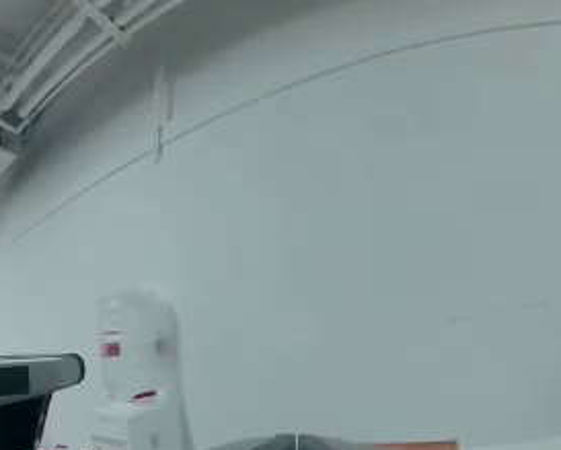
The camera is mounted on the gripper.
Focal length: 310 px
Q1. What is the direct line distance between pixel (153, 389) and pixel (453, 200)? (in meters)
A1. about 1.361 m

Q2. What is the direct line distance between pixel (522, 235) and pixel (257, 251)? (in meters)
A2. about 0.929 m

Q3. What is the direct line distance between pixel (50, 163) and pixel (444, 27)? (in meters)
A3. about 2.891 m

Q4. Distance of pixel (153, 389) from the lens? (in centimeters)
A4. about 114.3 cm

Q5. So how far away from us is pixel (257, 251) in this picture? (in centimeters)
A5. about 120.1 cm

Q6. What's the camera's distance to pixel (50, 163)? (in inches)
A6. about 93.0 in

